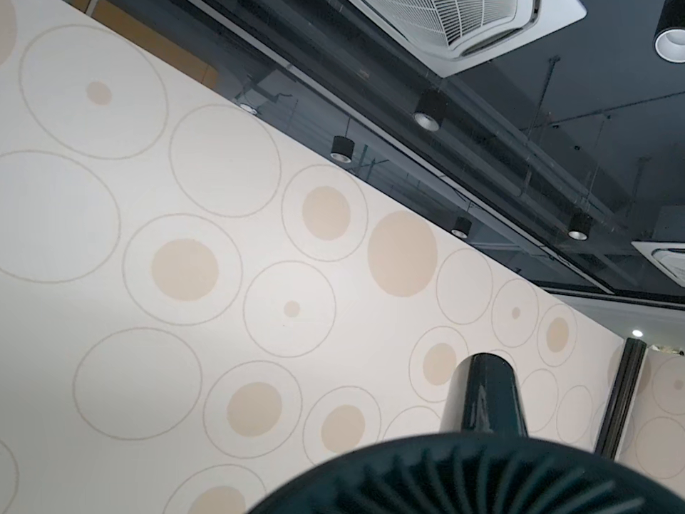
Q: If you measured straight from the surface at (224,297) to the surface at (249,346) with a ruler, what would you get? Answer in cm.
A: 6cm
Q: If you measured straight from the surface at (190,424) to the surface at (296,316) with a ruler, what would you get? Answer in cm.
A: 15cm
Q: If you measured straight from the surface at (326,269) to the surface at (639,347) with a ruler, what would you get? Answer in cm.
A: 65cm
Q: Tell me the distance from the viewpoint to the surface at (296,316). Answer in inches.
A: 23in
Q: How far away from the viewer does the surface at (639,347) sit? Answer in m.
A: 0.82m
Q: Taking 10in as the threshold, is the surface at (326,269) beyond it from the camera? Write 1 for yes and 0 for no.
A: 1
